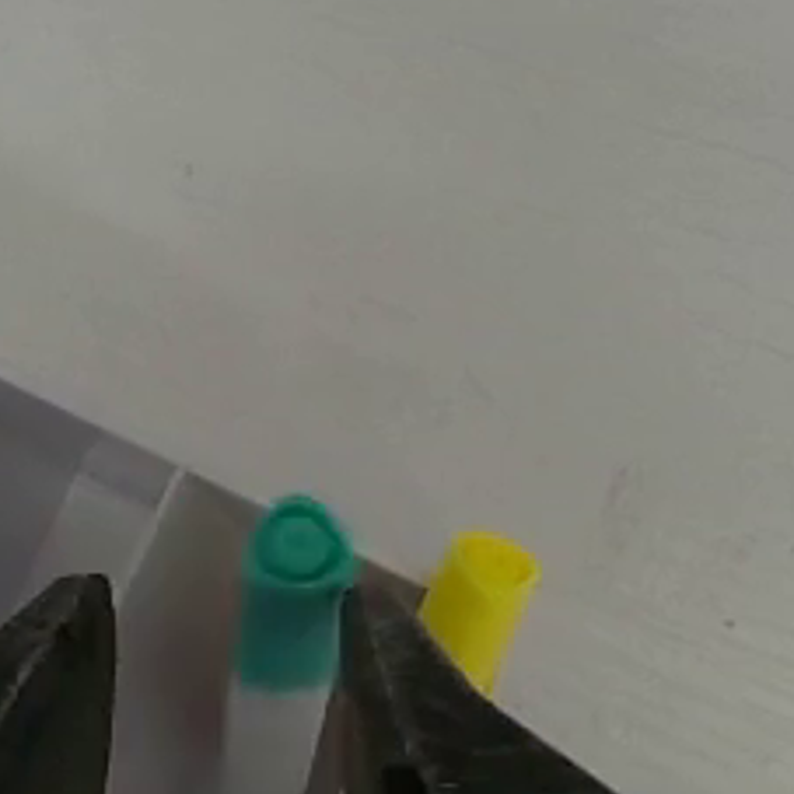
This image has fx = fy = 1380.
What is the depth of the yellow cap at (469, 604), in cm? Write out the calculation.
Physical size: about 1.3 cm
Edges: (426, 586), (516, 624)
Apparent size = sqrt((516 - 426)^2 + (624 - 586)^2) = 98 px
Depth = focal length * physical size / apparent size = 1380 * 1.3 / 98 = 18.3 cm
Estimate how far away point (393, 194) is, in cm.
27.6
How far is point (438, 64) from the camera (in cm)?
27.9
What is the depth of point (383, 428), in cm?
26.9
